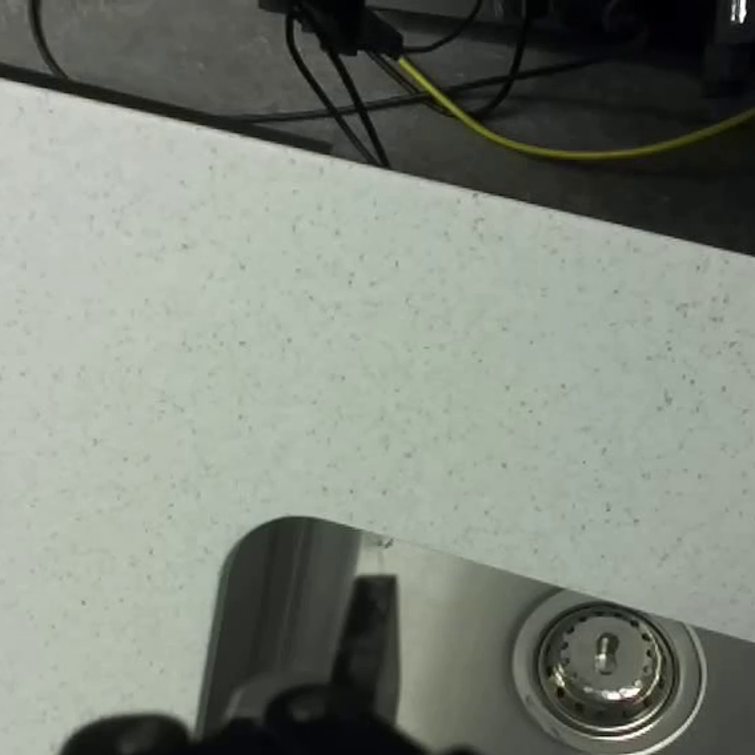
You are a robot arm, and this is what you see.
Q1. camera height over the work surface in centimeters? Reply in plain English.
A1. The camera is at 40.0 cm.

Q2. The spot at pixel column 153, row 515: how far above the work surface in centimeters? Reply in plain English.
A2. It's 0.0 cm up.

